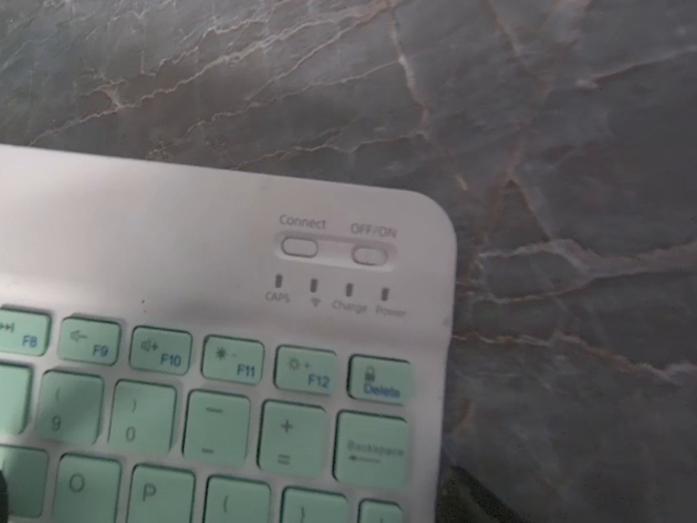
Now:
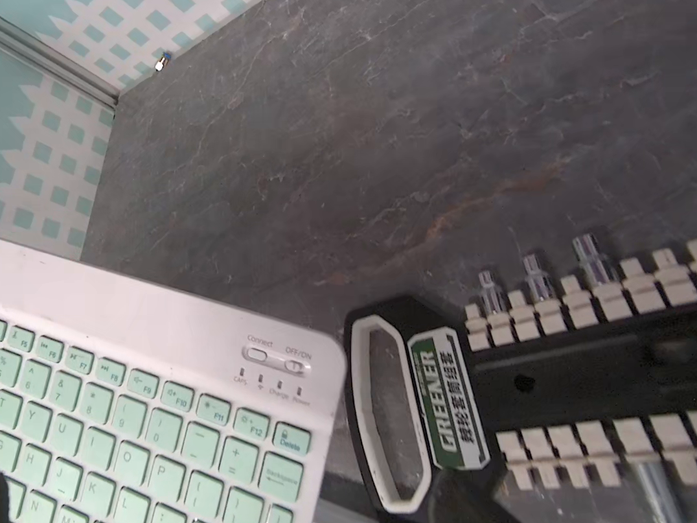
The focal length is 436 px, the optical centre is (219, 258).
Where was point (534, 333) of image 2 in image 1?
out of view
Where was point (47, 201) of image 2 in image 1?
out of view
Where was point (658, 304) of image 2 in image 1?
out of view
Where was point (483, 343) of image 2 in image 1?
out of view
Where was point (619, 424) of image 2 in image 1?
out of view
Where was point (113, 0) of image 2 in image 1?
out of view
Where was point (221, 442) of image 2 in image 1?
moved
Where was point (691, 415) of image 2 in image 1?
out of view
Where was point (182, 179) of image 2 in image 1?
out of view
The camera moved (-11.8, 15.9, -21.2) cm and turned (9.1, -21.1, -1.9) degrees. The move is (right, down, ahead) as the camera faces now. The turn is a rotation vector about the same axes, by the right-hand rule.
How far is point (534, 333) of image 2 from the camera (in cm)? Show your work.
Match in image 1: out of view, so can't triangulate
Depth by eye: about 23.3 cm
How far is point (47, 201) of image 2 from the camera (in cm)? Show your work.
Match in image 1: out of view, so can't triangulate
Depth by eye: about 80.1 cm
